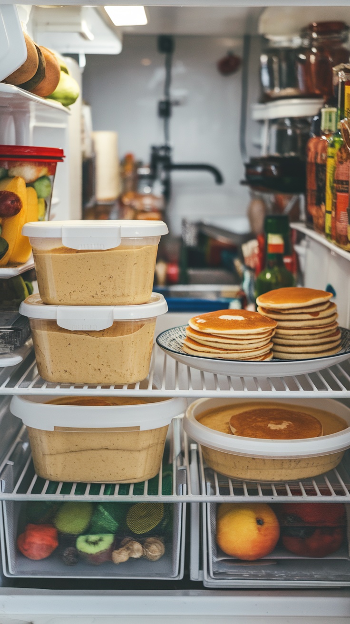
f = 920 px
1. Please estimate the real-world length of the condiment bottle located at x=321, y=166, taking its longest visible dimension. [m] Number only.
0.16
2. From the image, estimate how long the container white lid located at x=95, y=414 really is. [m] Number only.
0.19
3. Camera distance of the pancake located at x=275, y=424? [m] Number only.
1.06
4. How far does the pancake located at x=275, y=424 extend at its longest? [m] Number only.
0.11
